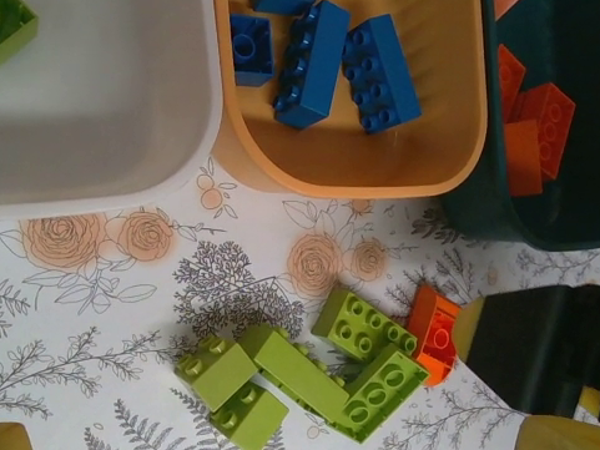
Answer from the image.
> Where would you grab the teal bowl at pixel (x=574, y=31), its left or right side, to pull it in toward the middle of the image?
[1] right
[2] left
2
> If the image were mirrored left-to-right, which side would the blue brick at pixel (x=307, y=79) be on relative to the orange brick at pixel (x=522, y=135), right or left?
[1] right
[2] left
1
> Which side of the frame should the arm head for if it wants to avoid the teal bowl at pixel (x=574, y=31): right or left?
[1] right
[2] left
2
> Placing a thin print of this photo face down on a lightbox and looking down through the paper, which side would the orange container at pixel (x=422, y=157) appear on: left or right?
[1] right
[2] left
2
